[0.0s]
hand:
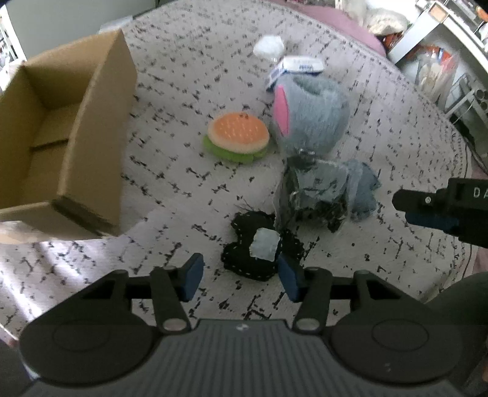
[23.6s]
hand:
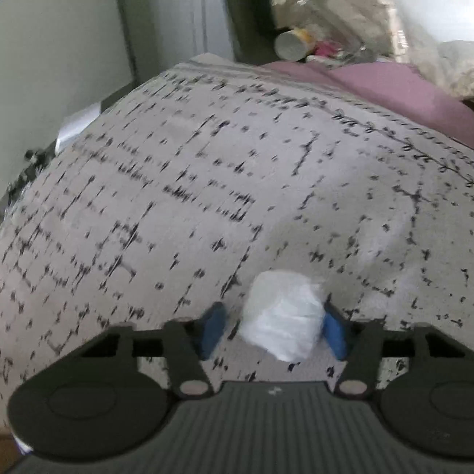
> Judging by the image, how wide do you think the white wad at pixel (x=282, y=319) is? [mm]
42 mm
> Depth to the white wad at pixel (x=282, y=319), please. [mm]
129 mm
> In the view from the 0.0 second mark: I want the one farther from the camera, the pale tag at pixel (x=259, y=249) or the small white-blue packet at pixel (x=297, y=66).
the small white-blue packet
